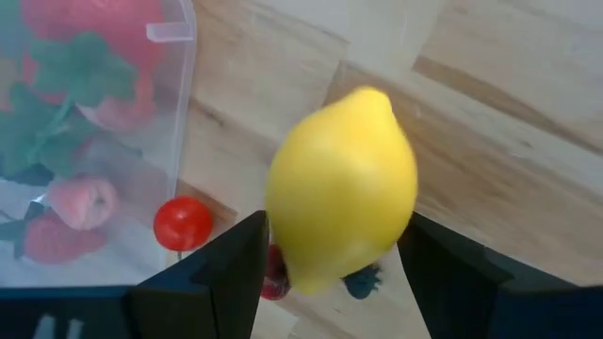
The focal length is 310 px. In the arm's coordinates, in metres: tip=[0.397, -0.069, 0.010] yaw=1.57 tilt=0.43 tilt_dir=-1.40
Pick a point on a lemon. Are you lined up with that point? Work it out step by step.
Lemon: at (341, 186)
Where the gripper would land: (335, 223)
Gap right in the image: about 0.005 m
Gap up in the image: about 0.023 m
Image right, in the arm's axes = (cos(yaw), sin(yaw)) = (cos(1.57), sin(1.57)) = (0.001, 1.000)
Image up, in the arm's axes = (-sin(yaw), cos(yaw)) = (-1.000, 0.001)
Move = gap right * image right + gap up * image up = 0.005 * (0.001, 1.000) + 0.023 * (-1.000, 0.001) = (-0.023, 0.005) m
New position = tip + move = (0.397, -0.069) + (-0.023, 0.005) = (0.374, -0.064) m
Length of the move = sqrt((-0.023)^2 + 0.005^2) = 0.024 m
Lined up (within 0.02 m)? 0.024 >= 0.02, so no
